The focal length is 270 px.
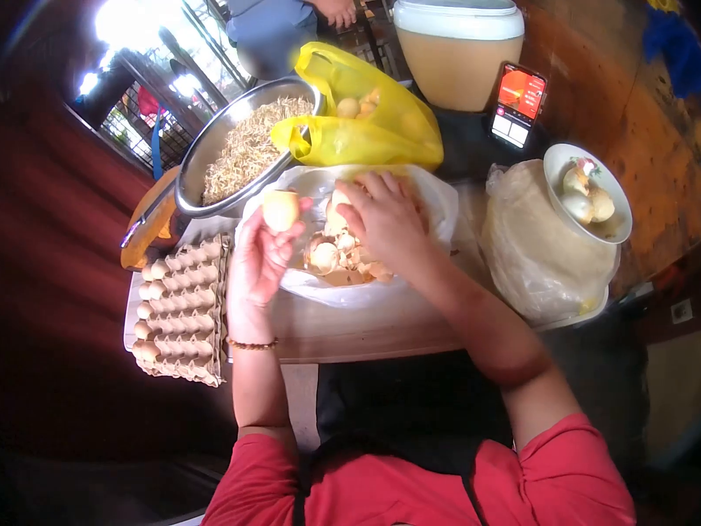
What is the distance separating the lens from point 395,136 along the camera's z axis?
363mm

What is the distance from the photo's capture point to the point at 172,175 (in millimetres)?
660

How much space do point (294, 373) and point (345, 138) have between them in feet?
3.714

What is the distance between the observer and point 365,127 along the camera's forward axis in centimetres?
34.5

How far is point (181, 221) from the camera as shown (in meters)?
0.610

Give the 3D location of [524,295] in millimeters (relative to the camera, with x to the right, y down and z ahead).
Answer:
(204, 38, 268)

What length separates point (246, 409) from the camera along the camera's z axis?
12.51 inches

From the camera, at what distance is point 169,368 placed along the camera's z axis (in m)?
0.423

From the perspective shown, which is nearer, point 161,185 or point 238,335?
point 238,335

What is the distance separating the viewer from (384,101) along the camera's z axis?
1.144 feet

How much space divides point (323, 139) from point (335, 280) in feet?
0.665

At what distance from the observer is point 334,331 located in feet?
1.306

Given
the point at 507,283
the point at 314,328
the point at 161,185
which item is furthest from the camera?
the point at 161,185

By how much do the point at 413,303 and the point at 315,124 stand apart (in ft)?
0.912

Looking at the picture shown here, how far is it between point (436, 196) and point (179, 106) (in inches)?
100.21

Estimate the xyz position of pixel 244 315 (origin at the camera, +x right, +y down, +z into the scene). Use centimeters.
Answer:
(-13.2, 6.5, 31.3)

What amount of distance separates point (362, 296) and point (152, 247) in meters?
0.637

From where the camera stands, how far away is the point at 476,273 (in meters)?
0.378

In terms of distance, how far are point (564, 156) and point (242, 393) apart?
543mm

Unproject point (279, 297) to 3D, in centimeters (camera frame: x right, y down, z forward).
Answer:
(-12.2, 6.0, 44.9)

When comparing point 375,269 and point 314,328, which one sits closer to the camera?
point 375,269

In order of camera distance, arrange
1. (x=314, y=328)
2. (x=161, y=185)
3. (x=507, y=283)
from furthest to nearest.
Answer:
(x=161, y=185) → (x=314, y=328) → (x=507, y=283)
